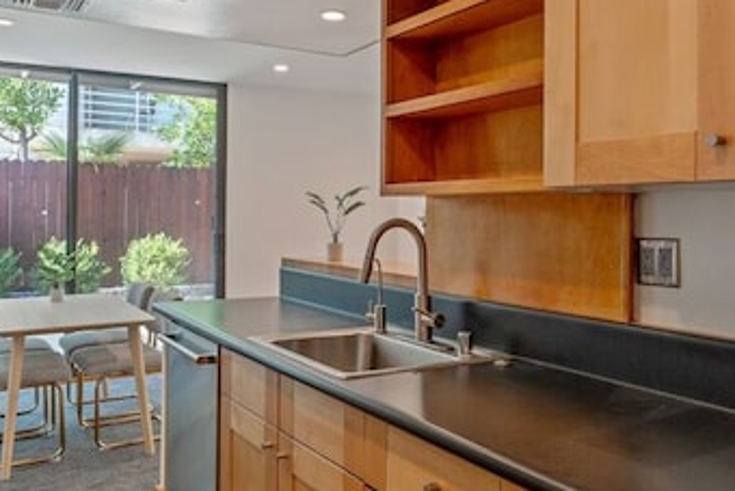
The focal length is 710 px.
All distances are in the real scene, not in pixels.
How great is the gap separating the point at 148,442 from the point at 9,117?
8.92 ft

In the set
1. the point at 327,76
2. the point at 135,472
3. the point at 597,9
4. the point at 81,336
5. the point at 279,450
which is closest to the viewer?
the point at 597,9

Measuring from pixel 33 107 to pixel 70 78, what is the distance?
0.33 metres

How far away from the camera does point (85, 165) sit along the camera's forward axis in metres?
5.28

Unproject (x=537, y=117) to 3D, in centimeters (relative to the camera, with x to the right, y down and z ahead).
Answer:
(50, -38, 207)

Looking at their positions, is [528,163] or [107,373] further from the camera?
[107,373]

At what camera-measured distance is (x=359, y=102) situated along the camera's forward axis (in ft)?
21.0

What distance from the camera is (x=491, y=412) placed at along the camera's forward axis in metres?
1.54

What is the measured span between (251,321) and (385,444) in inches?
47.7

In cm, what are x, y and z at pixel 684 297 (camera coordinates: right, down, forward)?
(73, 12, 166)

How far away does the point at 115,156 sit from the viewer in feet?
17.7

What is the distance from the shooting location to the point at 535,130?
207 cm

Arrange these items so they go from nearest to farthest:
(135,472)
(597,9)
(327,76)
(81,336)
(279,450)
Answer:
(597,9) < (279,450) < (135,472) < (81,336) < (327,76)

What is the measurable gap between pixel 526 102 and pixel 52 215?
4.22 meters

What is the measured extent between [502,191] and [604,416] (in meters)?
0.61

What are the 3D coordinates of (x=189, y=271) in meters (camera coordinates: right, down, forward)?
(-1.44, 0.20, 5.73)

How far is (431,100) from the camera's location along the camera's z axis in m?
2.12

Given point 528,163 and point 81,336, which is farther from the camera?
point 81,336

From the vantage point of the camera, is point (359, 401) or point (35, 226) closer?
point (359, 401)

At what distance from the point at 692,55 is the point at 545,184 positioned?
1.49 feet

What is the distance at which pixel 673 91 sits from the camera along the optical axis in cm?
132

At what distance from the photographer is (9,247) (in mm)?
5108

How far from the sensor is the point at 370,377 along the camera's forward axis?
5.98ft
